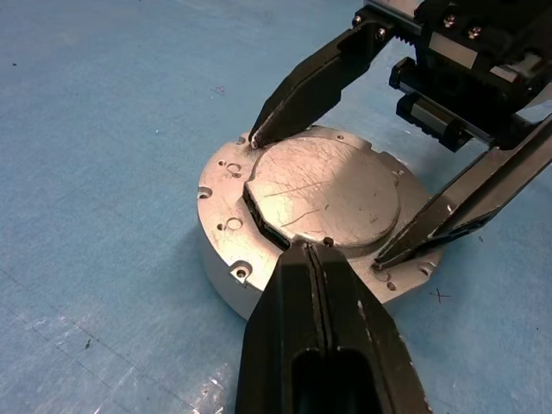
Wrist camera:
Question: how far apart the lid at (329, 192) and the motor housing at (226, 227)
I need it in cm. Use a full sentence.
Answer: The real-world distance between the lid at (329, 192) and the motor housing at (226, 227) is approximately 3.9cm.

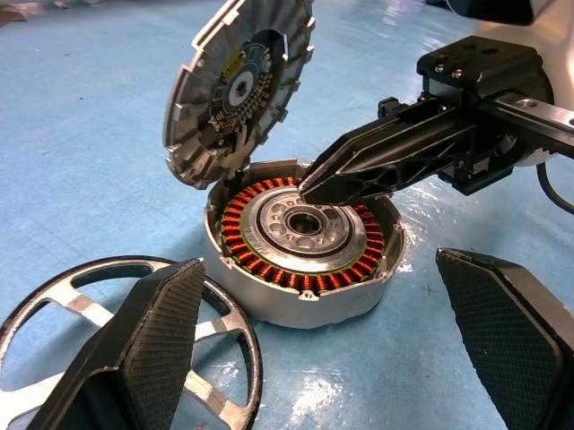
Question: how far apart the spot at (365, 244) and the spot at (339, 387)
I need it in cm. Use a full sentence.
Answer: The real-world distance between the spot at (365, 244) and the spot at (339, 387) is approximately 6.3cm.

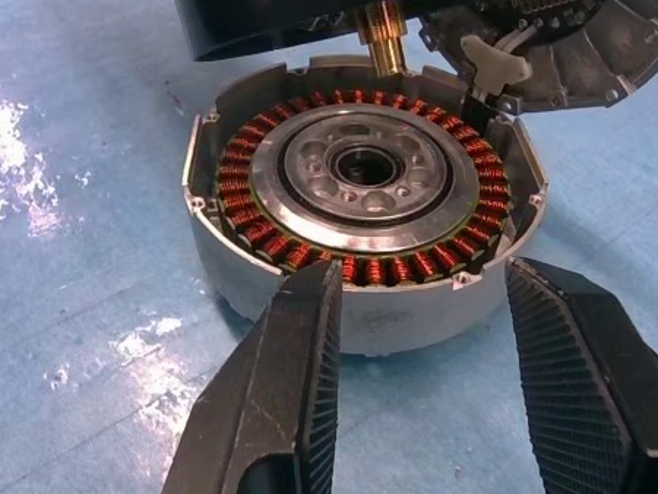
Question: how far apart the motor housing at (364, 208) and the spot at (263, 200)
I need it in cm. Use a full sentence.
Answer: The real-world distance between the motor housing at (364, 208) and the spot at (263, 200) is approximately 2.5cm.

